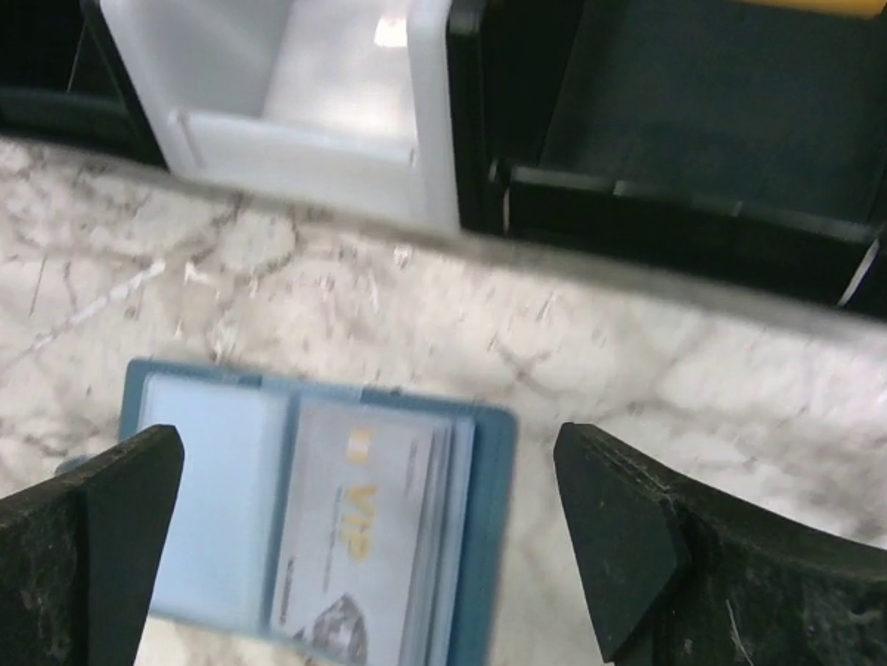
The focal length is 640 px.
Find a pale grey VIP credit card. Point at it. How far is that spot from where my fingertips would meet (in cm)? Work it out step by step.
Where the fingertips would meet: pixel (369, 437), depth: about 14.9 cm
Pale grey VIP credit card: pixel (360, 449), depth: about 22.9 cm
Ahead = object depth - fingertip depth = 22.9 - 14.9 = 8.0 cm
Right of the fingertips: about -0.7 cm
Down from the fingertips: about 1.4 cm
Straight-line distance = sqrt(ahead^2 + right^2 + down^2) = sqrt(8.0^2 + (-0.7)^2 + 1.4^2) = 8.2 cm
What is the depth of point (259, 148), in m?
0.219
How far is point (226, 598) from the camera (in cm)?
24.7
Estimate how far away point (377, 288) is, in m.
0.244
